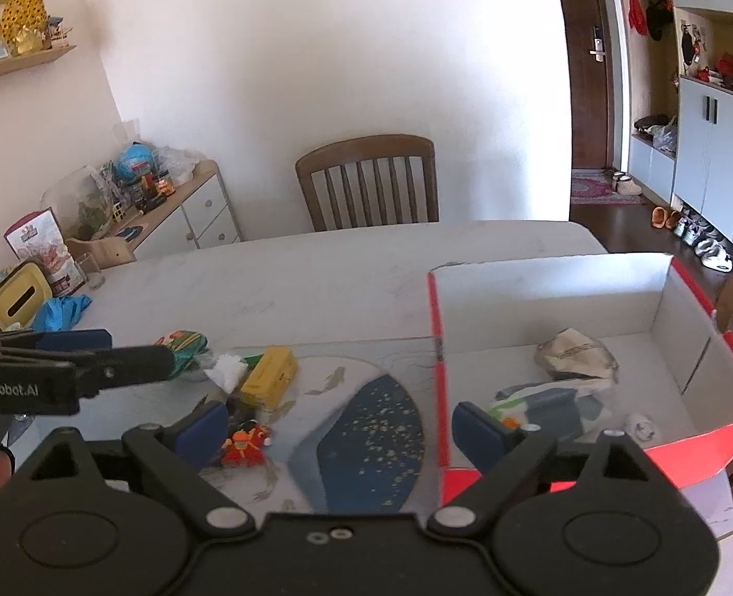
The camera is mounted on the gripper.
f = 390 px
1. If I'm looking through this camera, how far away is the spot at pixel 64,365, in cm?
10.6 centimetres
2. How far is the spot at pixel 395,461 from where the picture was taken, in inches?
12.8 inches
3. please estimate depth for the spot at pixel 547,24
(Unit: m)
0.914 metres
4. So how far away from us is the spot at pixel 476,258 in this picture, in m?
0.561 metres
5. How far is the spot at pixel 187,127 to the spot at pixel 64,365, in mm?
1388 millimetres
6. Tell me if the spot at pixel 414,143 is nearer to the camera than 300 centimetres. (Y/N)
Y
